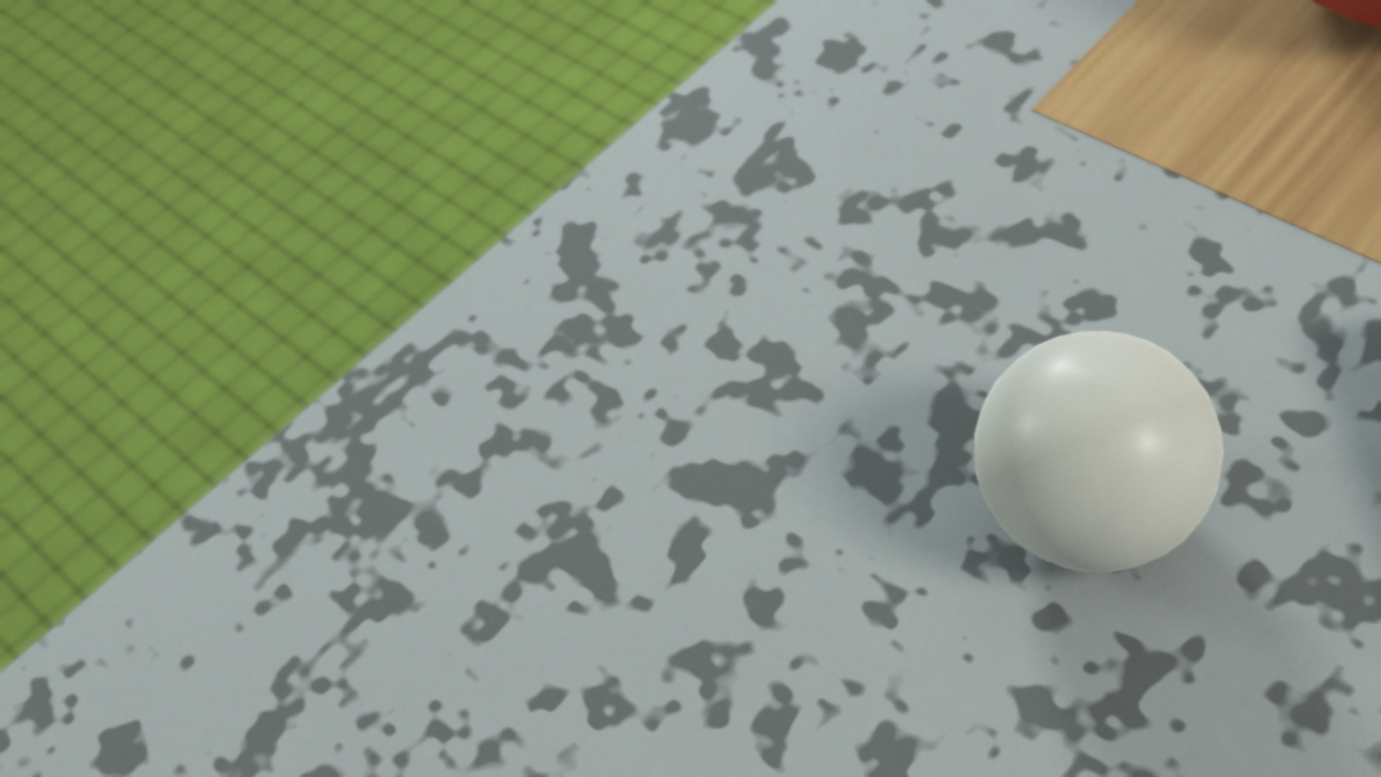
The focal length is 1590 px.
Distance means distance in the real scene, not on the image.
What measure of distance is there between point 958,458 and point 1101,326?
0.131 feet

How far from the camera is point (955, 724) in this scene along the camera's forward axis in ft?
0.855

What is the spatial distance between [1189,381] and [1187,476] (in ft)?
0.053

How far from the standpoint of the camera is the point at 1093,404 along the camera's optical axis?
0.246 metres

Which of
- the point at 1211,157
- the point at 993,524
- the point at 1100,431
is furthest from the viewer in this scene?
the point at 1211,157

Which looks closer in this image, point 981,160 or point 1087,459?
point 1087,459

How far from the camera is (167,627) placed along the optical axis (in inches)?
11.80

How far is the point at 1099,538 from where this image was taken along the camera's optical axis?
249mm

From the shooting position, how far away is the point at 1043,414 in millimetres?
249

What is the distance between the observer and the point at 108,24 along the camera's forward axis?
6.537 feet

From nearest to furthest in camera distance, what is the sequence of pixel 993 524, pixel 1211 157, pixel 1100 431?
pixel 1100 431
pixel 993 524
pixel 1211 157

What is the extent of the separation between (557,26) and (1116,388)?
1656 millimetres

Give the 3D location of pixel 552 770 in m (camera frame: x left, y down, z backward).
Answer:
(0.023, 0.064, -0.268)

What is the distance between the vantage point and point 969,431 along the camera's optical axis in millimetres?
294

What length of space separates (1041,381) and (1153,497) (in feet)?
0.082

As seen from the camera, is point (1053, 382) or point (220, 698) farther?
point (220, 698)

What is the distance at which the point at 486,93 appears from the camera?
70.31 inches

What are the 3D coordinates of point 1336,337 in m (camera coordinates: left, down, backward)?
(-0.118, -0.009, -0.293)

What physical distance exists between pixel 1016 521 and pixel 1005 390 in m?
0.021

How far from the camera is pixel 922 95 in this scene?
35.0 cm

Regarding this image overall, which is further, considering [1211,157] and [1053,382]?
[1211,157]

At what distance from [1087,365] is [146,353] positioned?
1518 mm

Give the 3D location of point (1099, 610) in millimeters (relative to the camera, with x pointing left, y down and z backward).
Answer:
(-69, 37, -268)
